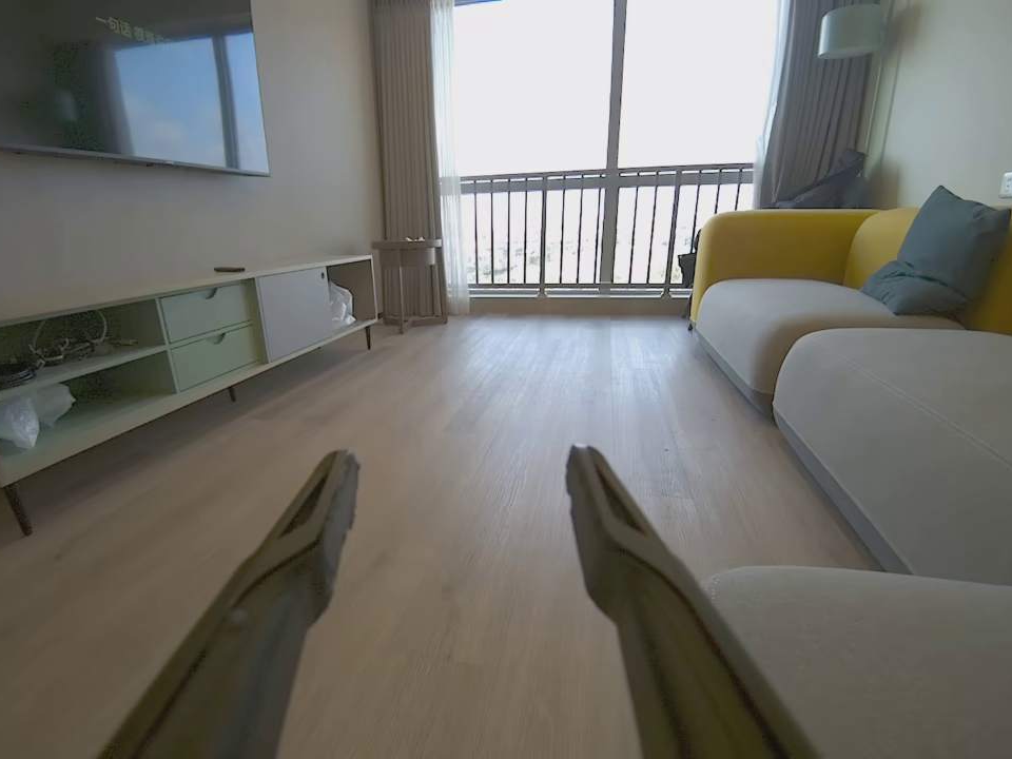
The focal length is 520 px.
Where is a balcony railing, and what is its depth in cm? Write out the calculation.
Location: (568, 230)
Edges: (606, 171), (612, 291)
Apparent span = √((612 - 606)² + (291 - 171)²) = 120 px
Physical span ≈ 71.4 cm
Depth = focal length · physical span / apparent span = 520 · 71.4 / 120 = 309.4 cm
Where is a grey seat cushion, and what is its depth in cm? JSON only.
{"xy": [919, 667], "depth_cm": 32.0}
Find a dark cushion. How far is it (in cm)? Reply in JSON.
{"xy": [929, 283], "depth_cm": 131.8}
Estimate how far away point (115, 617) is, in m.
0.892
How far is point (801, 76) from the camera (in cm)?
257.5
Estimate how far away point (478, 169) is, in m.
3.264
